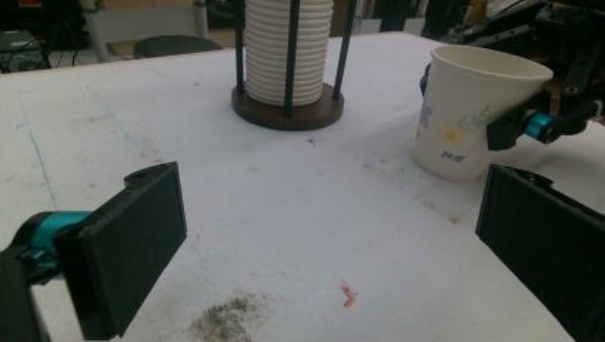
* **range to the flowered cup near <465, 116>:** 0.20 m
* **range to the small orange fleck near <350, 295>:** 0.14 m
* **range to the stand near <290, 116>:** 0.26 m
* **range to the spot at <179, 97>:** 0.30 m
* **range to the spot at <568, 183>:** 0.24 m
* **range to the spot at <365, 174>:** 0.22 m
